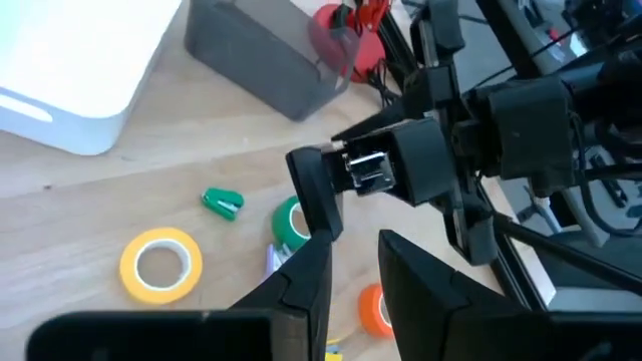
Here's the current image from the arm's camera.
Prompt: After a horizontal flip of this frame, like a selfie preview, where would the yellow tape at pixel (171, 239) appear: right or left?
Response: right

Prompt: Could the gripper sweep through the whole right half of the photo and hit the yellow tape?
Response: no

